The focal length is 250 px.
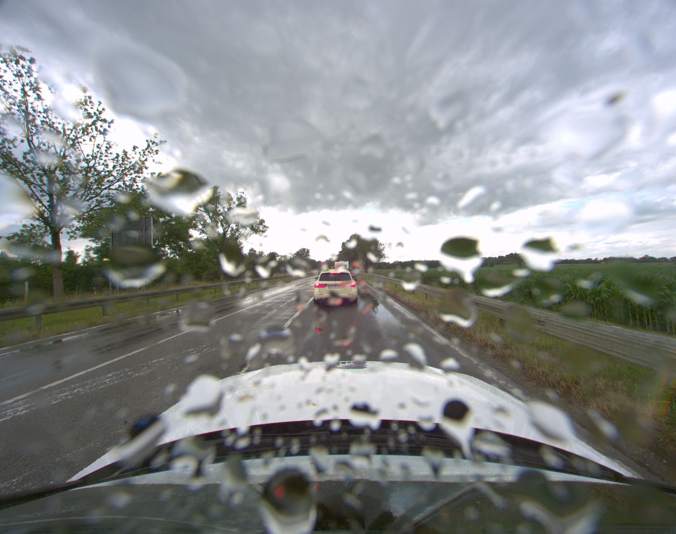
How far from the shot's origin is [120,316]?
914 cm

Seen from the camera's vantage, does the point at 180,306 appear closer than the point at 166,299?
Yes

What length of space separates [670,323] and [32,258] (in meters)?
42.1

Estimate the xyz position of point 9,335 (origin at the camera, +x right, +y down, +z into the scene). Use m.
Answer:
(-8.97, 1.85, 6.81)

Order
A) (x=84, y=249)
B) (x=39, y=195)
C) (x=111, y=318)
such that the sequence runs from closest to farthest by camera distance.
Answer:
(x=111, y=318), (x=39, y=195), (x=84, y=249)

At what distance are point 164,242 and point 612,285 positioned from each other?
3762cm

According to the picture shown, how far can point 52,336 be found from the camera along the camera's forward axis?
263 inches

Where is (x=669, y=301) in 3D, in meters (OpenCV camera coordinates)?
(10.47, 1.13, 8.09)

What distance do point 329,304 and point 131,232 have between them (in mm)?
14703

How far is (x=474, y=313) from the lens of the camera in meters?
6.94

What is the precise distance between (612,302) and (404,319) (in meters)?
9.20

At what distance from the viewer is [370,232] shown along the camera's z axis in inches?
2687

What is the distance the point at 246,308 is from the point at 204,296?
6586mm

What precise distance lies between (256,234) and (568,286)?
96.9 ft

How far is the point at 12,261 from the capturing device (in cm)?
2278

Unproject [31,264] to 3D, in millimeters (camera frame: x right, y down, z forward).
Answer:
(-28370, -95, 23095)

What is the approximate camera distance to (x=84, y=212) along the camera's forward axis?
14.4 m

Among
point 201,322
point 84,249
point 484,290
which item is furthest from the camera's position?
point 84,249

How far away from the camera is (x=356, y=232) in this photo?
67773 millimetres

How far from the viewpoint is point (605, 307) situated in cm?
1020

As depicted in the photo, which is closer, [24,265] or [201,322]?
[201,322]

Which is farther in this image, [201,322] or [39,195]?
[39,195]

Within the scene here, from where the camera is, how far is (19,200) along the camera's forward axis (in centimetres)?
1164
